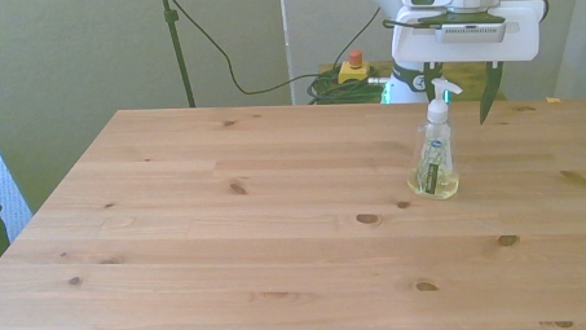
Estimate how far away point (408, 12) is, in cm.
67.0
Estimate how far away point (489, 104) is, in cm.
73.1
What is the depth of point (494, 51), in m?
0.688
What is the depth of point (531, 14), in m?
0.662
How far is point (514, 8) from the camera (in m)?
0.661
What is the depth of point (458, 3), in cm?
64.3
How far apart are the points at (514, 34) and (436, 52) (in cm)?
10.4
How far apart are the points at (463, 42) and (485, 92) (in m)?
0.086
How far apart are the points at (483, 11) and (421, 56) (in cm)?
10.0
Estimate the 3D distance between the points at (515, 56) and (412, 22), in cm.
14.8
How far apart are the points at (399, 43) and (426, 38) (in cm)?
3.7
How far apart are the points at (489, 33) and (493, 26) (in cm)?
1.0
